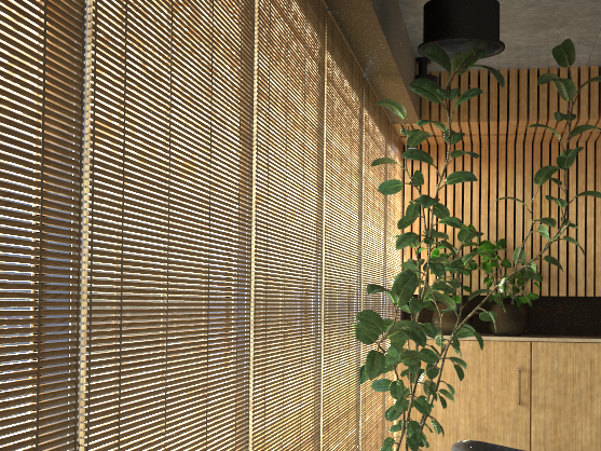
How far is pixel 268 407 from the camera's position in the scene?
3.74 meters

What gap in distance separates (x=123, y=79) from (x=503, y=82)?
143 inches

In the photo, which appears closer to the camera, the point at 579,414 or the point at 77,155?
the point at 77,155

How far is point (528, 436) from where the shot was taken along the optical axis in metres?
8.19

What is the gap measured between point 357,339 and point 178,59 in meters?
3.69

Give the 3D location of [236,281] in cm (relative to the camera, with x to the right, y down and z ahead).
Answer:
(-22, 19, 326)

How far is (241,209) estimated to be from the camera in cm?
332

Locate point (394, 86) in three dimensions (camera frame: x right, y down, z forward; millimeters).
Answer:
(657, -968, 6763)

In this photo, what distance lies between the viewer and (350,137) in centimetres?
583

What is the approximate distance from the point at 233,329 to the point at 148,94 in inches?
40.5

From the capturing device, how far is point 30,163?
71.7 inches

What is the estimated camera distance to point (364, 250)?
6452 mm

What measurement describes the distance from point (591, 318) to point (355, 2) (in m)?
5.12

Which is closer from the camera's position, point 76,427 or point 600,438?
point 76,427

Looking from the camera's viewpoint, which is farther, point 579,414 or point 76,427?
point 579,414

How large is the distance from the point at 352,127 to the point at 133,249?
3720 mm

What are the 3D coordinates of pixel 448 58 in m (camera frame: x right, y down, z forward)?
(0.87, -0.97, 5.66)

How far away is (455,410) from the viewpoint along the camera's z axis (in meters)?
8.33

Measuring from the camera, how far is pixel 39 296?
1842 mm

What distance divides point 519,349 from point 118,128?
6581mm

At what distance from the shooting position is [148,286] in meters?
2.43

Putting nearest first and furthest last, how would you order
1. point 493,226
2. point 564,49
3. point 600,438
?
point 564,49 < point 600,438 < point 493,226

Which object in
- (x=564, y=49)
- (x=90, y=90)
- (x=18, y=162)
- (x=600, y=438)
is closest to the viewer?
(x=18, y=162)
